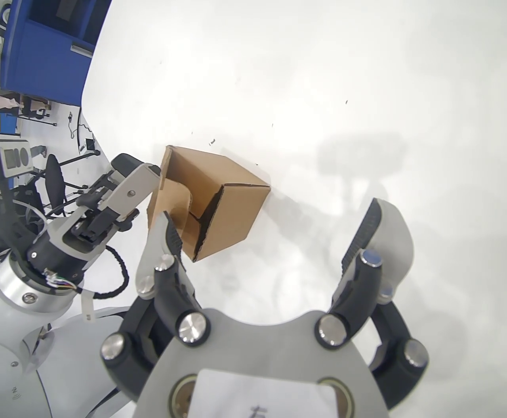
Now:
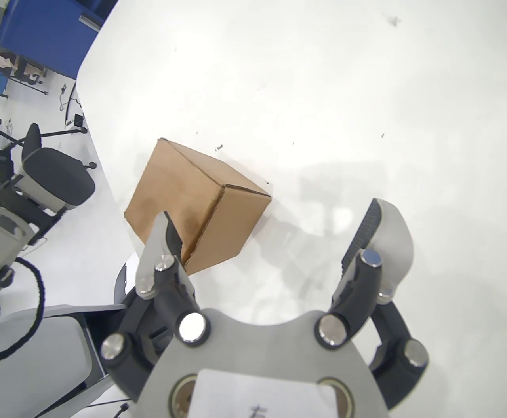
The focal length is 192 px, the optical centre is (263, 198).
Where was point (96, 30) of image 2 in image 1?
[89, 55]
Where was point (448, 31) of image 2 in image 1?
out of view
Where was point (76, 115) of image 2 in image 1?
[87, 140]
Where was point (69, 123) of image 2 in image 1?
[82, 148]
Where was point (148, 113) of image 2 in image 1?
[150, 124]
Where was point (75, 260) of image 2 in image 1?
[112, 273]
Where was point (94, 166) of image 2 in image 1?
hidden
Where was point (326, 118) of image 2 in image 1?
[303, 96]
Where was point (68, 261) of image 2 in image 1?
[106, 274]
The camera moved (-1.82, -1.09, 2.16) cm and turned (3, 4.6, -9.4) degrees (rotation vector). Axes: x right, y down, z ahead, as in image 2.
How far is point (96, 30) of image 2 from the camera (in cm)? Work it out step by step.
Same point in image 1: (89, 55)
Lens distortion: too large to triangulate
Estimated depth ~ 73.3 cm
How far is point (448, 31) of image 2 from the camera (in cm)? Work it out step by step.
Same point in image 1: out of view, so can't triangulate
Estimated depth ~ 14.2 cm
